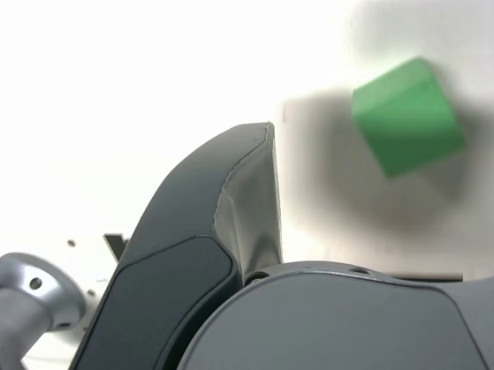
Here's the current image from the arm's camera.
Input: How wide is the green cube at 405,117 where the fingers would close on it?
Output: 39 mm
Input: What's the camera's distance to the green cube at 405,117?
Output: 161 mm
